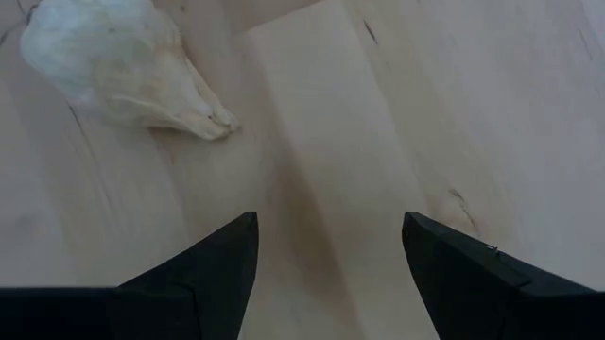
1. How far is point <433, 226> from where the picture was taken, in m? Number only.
0.09
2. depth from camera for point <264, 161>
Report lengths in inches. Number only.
5
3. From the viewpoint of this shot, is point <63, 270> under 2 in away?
nope
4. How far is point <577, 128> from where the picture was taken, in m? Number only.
0.12
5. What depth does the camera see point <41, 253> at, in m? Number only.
0.12
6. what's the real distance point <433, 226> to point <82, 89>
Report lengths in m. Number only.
0.11
